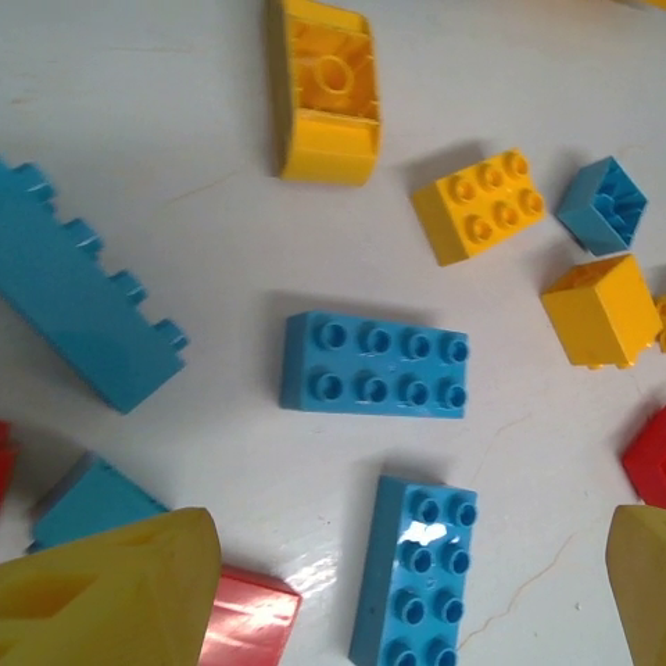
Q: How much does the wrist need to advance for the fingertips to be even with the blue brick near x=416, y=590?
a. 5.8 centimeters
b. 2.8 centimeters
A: a
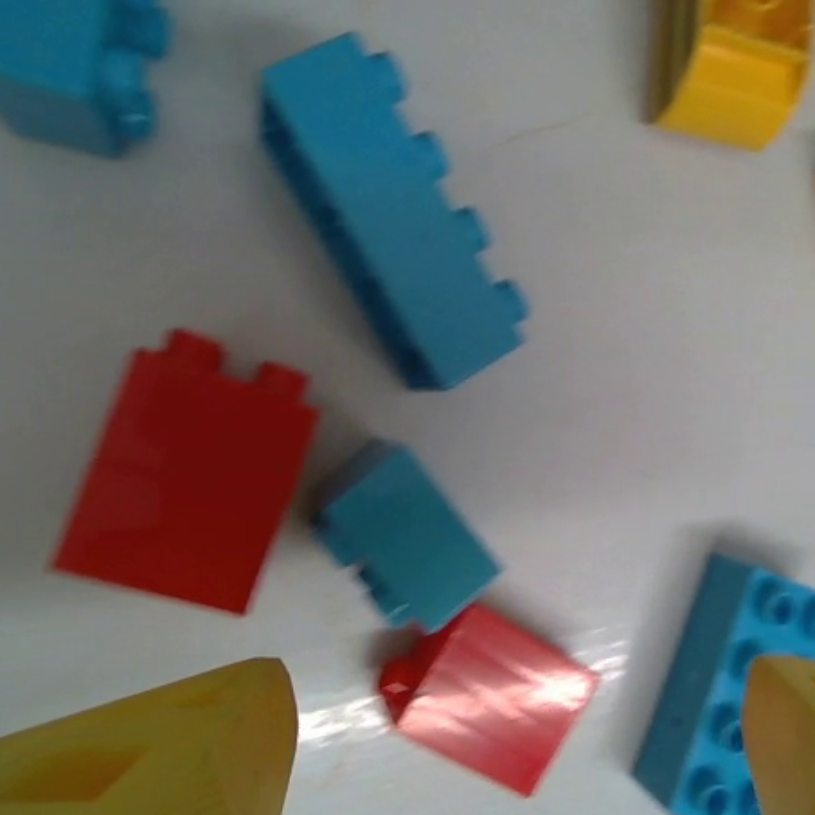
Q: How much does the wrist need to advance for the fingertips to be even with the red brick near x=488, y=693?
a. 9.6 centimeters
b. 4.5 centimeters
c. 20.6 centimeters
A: b
